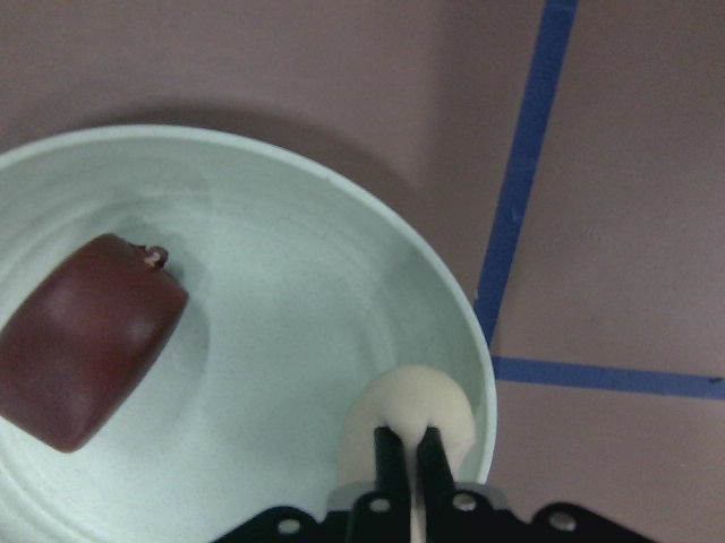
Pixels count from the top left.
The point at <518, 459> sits 22cm from the camera.
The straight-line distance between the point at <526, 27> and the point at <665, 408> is 16cm.
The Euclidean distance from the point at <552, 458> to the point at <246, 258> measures 15cm.
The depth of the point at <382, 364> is 19cm.
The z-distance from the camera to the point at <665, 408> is 21cm.
